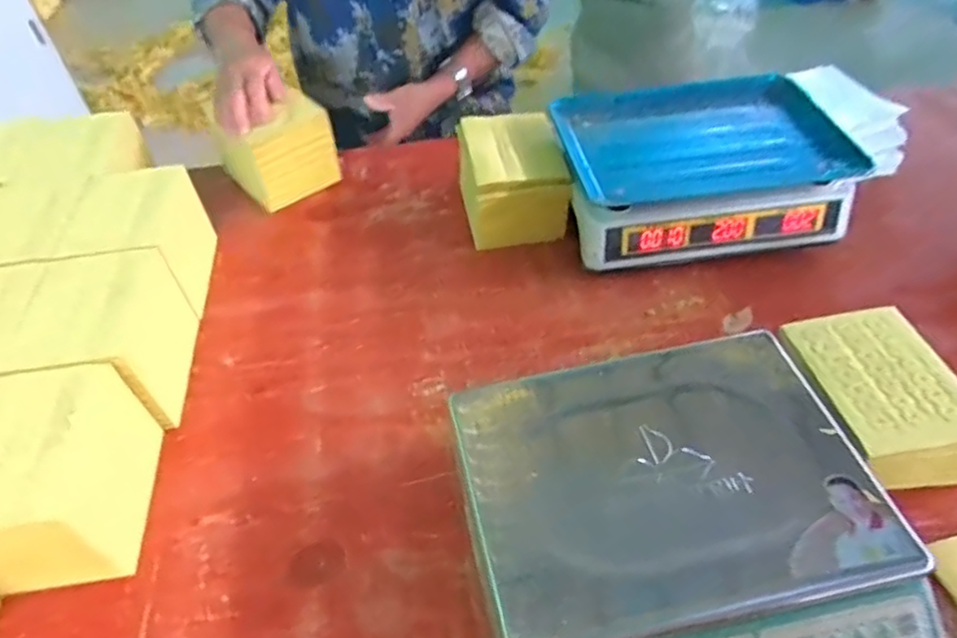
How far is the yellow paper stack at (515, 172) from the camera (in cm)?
82.5
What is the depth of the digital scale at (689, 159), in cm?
81.8
